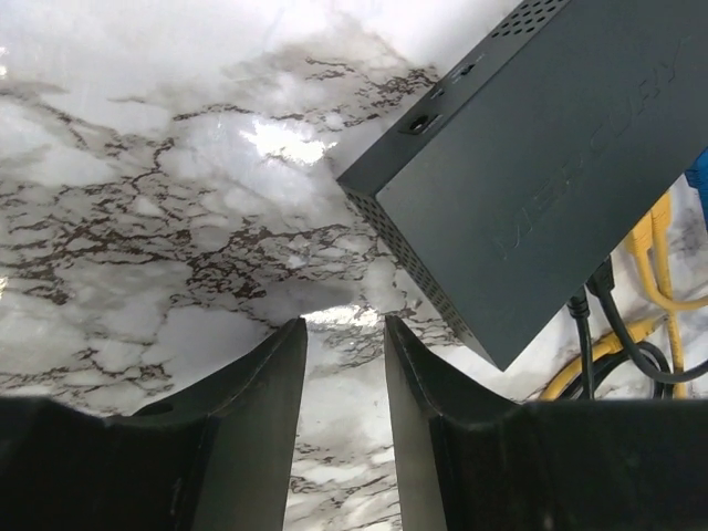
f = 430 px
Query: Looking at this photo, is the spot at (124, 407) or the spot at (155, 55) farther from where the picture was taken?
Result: the spot at (124, 407)
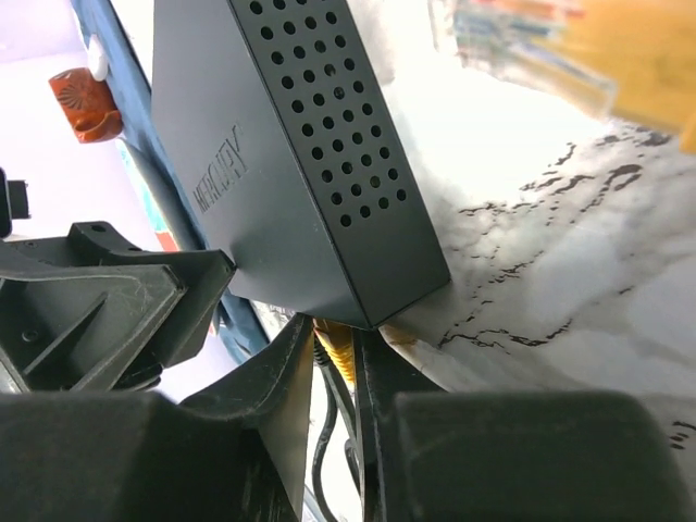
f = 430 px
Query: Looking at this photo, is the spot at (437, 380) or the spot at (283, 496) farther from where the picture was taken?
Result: the spot at (437, 380)
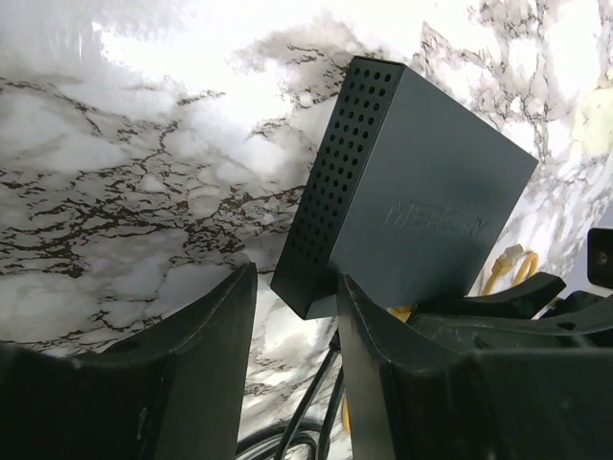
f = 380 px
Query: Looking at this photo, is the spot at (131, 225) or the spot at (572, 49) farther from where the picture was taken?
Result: the spot at (572, 49)
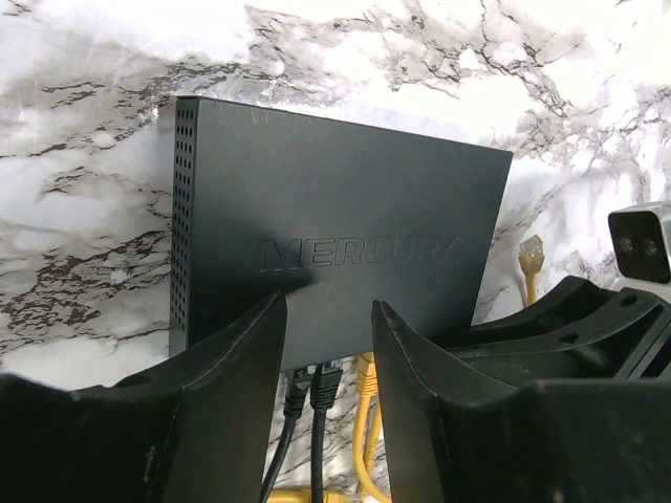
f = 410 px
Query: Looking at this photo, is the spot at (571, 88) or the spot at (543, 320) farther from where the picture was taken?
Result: the spot at (571, 88)
